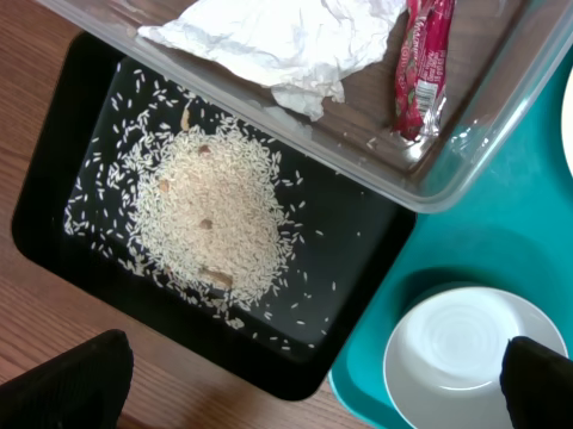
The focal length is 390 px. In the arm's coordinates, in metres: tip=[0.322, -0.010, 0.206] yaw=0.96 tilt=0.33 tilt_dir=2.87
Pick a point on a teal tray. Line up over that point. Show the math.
Teal tray: at (523, 240)
Going straight down, the gripper lands at: (351, 215)
Offset right in the image ~ 0.129 m
Offset up in the image ~ -0.015 m
Image right, in the arm's axes = (cos(yaw), sin(yaw)) = (cos(0.96), sin(0.96)) = (0.574, 0.819)
Image up, in the arm's axes = (-sin(yaw), cos(yaw)) = (-0.819, 0.574)
Move = offset right * image right + offset up * image up = 0.129 * (0.574, 0.819) + (-0.015) * (-0.819, 0.574) = (0.086, 0.097) m
New position = tip + move = (0.322, -0.010) + (0.086, 0.097) = (0.408, 0.087) m
Length of the move = sqrt(0.086**2 + 0.097**2) = 0.130 m
Lined up before moving (within 0.02 m)? 0.130 >= 0.02, so no
